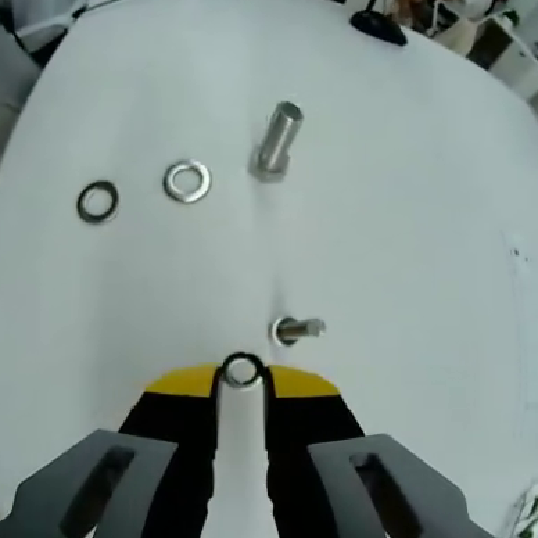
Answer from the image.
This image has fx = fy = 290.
Q: the small washer at (187, 165), width
A: ~3.4 centimeters.
Q: Estimate the distance from the camera to the small washer at (187, 165).
A: ~21.6 centimeters.
